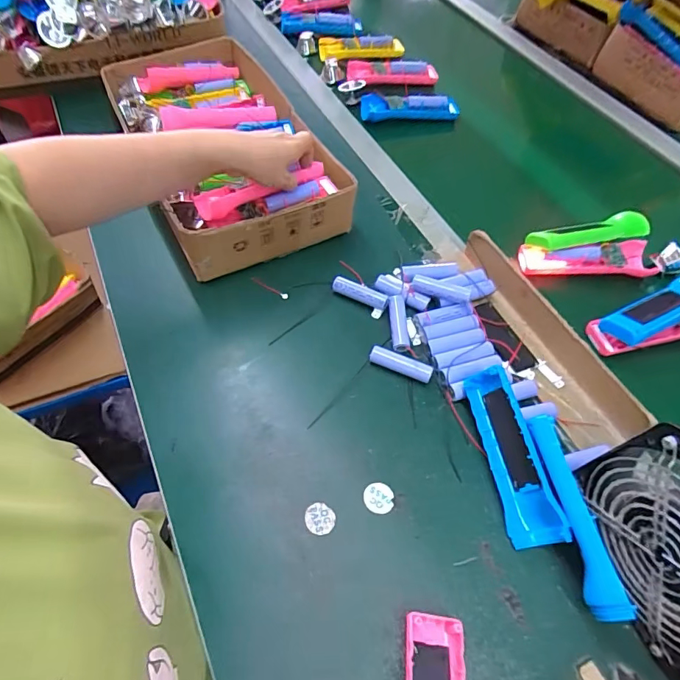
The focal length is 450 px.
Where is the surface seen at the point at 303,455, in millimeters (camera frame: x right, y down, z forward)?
(-36, 112, 430)

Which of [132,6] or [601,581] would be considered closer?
[601,581]

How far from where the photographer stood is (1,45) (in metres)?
0.651

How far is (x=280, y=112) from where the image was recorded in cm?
68.1

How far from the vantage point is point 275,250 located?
0.550 metres

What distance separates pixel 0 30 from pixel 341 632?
2.932 feet

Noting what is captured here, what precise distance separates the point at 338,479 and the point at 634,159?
0.889 meters

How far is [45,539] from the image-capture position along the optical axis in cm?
19.9

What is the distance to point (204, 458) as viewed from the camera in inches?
16.41

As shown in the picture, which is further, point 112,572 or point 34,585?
point 112,572

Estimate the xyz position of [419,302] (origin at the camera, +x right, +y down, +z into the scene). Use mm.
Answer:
(90, -42, 529)

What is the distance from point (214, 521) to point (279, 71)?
31.30 inches

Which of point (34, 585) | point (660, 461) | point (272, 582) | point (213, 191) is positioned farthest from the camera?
point (213, 191)

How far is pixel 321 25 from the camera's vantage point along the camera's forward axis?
0.915m

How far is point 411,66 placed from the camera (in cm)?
81.6

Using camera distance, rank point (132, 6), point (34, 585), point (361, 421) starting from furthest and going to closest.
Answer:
point (132, 6), point (361, 421), point (34, 585)

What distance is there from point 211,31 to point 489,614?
873mm

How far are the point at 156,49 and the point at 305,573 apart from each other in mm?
811

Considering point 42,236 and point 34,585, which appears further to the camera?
point 42,236

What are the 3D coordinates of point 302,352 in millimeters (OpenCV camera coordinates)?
(-43, 15, 497)

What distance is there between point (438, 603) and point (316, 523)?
0.385 feet

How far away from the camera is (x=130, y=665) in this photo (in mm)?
210

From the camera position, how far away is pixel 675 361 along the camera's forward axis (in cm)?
57.5
